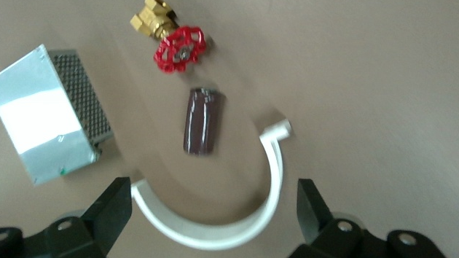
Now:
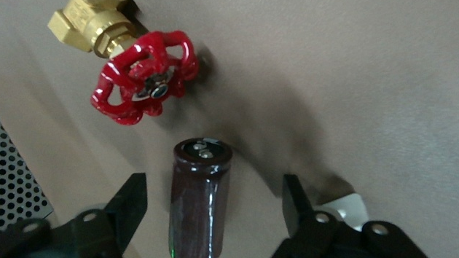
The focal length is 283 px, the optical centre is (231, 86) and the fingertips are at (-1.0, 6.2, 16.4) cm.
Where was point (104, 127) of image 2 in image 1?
[150, 80]
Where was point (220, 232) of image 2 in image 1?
[212, 137]
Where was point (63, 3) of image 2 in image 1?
[139, 10]
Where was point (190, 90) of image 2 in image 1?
[200, 60]
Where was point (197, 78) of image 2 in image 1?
[205, 53]
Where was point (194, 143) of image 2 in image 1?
[200, 89]
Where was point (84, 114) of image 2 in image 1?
[139, 74]
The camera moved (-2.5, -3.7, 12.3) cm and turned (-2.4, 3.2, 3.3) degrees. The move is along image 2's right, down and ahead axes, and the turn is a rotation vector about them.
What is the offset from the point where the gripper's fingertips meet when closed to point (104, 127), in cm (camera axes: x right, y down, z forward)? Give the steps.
Same point in image 1: (150, 80)
Lens distortion: small
Without the rotation = (150, 80) rotated by (2.4, -3.2, -3.3) degrees = (132, 73)
Disparity in y = 73 - 127 = -54 px
Pixels from centre = 73 - 86 = -13 px
Depth = (focal length * move down - pixels from centre * move ahead) / disparity = (283 * (-3.7) - (-13) * 12.3) / (-54) = (-1047.1 - (-159.9)) / (-54) = -887.2 / (-54) = 16.4 cm
Right of the camera = (x - centre x) * depth / focal length = (104 - 231) * 16.4 / 283 = -7.4 cm
Down from the camera = (y - centre y) * depth / focal length = (127 - 86) * 16.4 / 283 = 2.4 cm
Offset = (right, down, depth) - fingertips = (-7.4, 2.4, 16.4) - (-1.0, 6.2, 16.4) = (-6.4, -3.8, 0.0) cm
Between the fingers? no
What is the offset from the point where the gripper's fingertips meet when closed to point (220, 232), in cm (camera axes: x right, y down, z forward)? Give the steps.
Same point in image 1: (212, 137)
Lens distortion: small
Without the rotation = (212, 137) rotated by (2.4, -3.2, -3.3) degrees = (199, 127)
Disparity in y = 127 - 232 = -105 px
Pixels from centre = 127 - 86 = 41 px
Depth = (focal length * move down - pixels from centre * move ahead) / disparity = (283 * (-3.7) - 41 * 12.3) / (-105) = (-1047.1 - 504.3) / (-105) = -1551.4 / (-105) = 14.8 cm
Right of the camera = (x - centre x) * depth / focal length = (220 - 231) * 14.8 / 283 = -0.6 cm
Down from the camera = (y - centre y) * depth / focal length = (232 - 86) * 14.8 / 283 = 7.6 cm
Offset = (right, down, depth) - fingertips = (-0.6, 7.6, 14.8) - (-1.0, 6.2, 16.4) = (0.4, 1.4, -1.6) cm
Between the fingers? maybe
